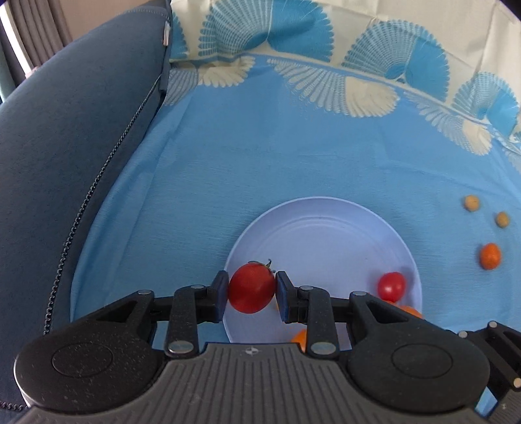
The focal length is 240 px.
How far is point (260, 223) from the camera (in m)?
0.23
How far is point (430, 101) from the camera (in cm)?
38.6
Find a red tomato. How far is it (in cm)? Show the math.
Location: (252, 284)
Edge pixels: (250, 262), (253, 313)
Span in the image = √((253 − 250)² + (313 − 262)²) = 51 px
True span ≈ 3.1 cm
Distance = focal length × true span / span in the image = 240 × 3.1 / 51 = 14.6 cm
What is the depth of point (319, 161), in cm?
29.7
